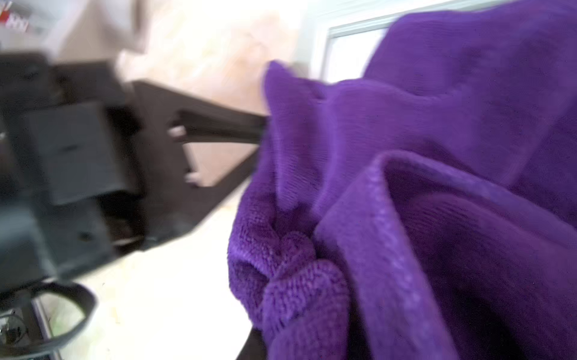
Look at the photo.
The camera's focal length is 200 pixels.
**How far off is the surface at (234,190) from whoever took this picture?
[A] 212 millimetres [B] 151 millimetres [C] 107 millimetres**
C

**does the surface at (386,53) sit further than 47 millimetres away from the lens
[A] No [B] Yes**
B

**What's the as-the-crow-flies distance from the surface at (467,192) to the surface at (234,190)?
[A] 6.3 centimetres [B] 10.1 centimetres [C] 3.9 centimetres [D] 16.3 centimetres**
B

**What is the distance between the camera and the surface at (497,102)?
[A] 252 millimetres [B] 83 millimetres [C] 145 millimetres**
B

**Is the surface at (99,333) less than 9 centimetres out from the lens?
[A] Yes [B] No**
B

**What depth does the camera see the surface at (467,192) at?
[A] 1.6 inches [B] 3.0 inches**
B

